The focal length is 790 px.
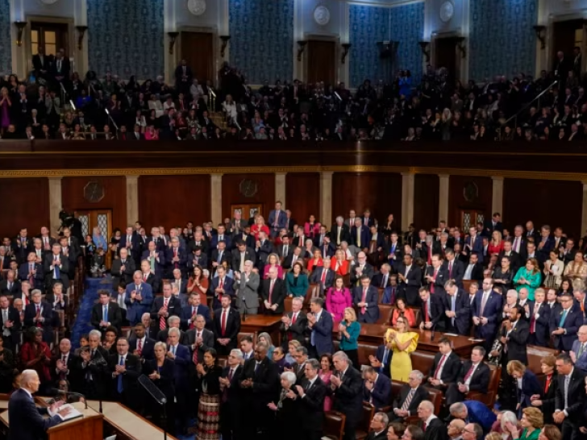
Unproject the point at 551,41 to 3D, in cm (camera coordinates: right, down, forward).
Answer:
(755, -523, 2334)

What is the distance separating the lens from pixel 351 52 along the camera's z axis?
2836cm

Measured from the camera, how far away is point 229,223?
18.6 m

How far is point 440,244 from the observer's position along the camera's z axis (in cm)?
1623

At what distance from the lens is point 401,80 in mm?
26138

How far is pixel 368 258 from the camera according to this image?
18.1 meters

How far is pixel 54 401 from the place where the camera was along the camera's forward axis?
28.6 feet

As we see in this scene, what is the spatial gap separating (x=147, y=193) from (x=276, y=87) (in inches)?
267

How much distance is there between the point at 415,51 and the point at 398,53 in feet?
2.67

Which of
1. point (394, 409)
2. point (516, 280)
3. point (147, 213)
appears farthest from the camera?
point (147, 213)

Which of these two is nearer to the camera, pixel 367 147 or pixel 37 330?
pixel 37 330

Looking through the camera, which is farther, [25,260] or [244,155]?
[244,155]

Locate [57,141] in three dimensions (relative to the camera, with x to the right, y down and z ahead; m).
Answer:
(-5.67, -1.89, 18.82)

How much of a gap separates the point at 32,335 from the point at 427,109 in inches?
591

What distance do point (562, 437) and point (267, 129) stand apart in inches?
604

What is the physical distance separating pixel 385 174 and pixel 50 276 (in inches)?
457

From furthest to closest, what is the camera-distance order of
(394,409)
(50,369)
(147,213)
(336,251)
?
(147,213) > (336,251) > (50,369) > (394,409)

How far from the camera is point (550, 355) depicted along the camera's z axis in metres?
9.74

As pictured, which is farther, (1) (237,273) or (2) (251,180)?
(2) (251,180)

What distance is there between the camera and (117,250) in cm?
1630

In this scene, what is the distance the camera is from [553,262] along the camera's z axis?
13.5 meters

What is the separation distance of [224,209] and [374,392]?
510 inches

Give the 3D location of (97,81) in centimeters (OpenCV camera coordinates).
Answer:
(-549, -388, 2201)
